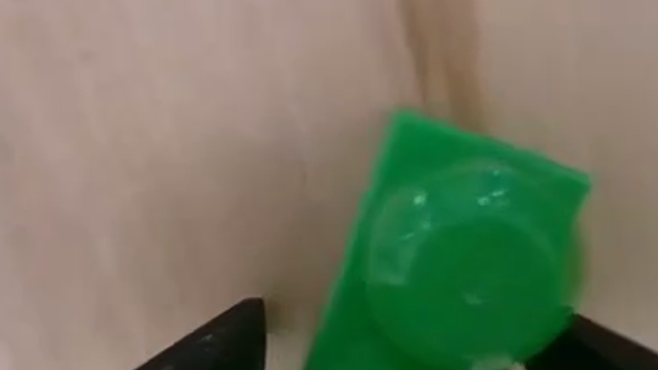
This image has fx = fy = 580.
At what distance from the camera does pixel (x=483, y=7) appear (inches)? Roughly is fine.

3 in

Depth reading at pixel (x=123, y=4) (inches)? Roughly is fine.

4 in

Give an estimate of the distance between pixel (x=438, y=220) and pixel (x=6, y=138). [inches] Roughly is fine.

3 in

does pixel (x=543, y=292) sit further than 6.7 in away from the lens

Nope

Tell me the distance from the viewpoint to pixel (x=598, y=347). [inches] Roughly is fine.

3 in

